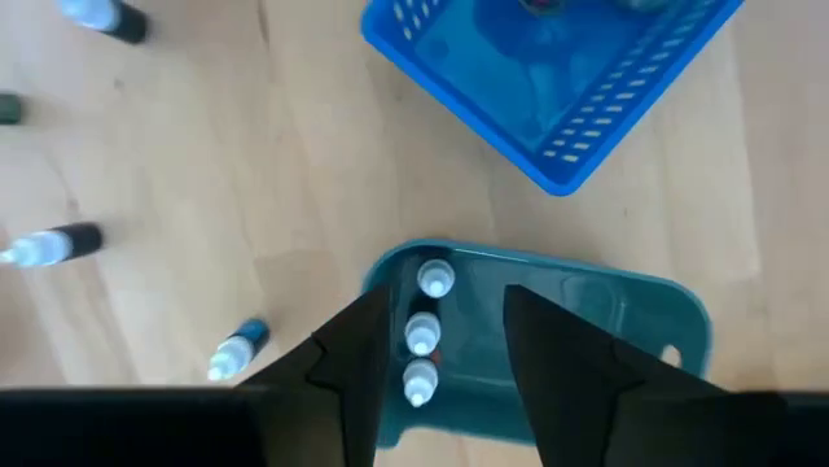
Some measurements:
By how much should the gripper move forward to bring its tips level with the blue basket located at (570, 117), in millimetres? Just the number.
132
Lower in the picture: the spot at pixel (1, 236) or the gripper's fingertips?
the gripper's fingertips
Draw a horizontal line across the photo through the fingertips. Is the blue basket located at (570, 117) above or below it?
above
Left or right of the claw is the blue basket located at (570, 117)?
right
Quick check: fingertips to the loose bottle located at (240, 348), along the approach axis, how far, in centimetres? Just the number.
9.0
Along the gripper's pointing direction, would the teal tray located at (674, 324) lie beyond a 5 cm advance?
yes
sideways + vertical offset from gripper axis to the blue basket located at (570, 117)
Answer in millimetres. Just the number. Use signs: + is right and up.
[72, 35]
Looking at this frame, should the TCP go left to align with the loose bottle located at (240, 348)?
yes
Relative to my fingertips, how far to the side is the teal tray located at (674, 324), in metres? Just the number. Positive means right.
0.114
